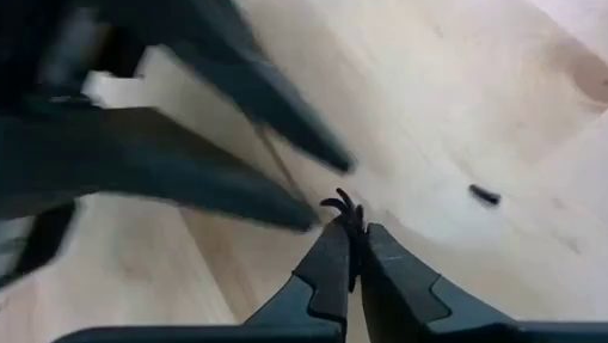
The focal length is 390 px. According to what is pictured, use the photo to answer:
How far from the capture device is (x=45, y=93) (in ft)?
0.333

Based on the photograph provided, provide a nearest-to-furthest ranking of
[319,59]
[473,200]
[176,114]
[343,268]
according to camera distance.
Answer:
[343,268] → [473,200] → [319,59] → [176,114]

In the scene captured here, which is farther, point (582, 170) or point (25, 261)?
point (25, 261)

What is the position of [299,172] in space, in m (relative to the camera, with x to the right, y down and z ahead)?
(-0.001, 0.000, 0.128)

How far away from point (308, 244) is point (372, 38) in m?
0.068

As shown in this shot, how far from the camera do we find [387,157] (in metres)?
0.115

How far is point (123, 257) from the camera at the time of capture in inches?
6.28

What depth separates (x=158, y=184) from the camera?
9.9 centimetres

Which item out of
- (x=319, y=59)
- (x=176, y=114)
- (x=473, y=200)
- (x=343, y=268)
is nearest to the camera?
(x=343, y=268)

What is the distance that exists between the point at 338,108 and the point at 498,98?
0.047m

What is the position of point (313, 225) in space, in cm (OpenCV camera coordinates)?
(0.3, 1.4, 10.4)

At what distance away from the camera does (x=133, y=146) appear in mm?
96

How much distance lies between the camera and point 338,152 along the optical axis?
0.100 m

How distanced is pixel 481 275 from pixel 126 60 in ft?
0.425

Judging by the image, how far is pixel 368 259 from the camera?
0.089 meters

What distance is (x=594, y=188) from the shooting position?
0.090m

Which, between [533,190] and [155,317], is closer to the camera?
[533,190]

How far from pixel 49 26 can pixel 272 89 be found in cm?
5.9

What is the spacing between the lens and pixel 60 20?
0.101 metres

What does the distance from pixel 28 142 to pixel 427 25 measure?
4.32 inches

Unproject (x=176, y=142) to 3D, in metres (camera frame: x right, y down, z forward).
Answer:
(-0.033, -0.007, 0.102)

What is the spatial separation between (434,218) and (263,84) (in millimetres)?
58

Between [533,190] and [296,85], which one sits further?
[296,85]
